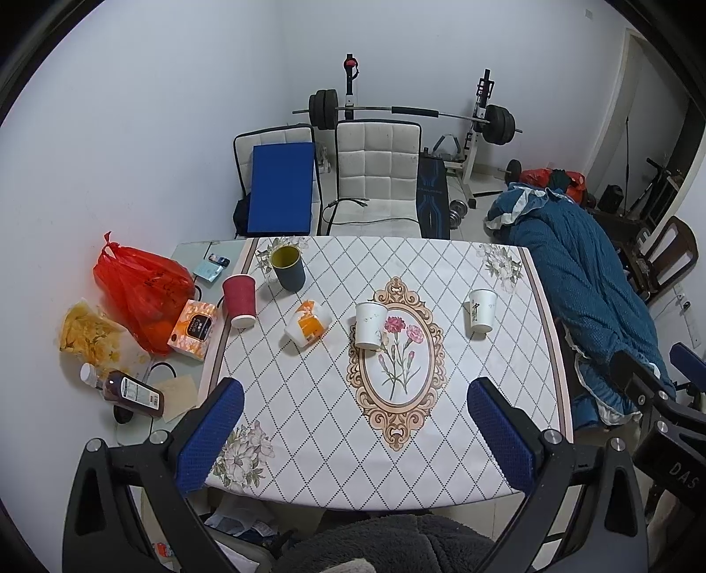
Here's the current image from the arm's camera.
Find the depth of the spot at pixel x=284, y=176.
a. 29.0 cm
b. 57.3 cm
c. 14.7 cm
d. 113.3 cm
d. 113.3 cm
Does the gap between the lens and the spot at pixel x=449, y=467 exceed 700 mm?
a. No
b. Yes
a. No
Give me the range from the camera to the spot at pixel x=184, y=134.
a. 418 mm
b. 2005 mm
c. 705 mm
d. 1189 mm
c. 705 mm
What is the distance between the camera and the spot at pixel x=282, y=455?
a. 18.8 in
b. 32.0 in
a. 18.8 in
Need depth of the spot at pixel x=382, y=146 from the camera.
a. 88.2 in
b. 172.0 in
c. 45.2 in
c. 45.2 in
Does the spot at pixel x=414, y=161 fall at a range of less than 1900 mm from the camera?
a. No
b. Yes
b. Yes
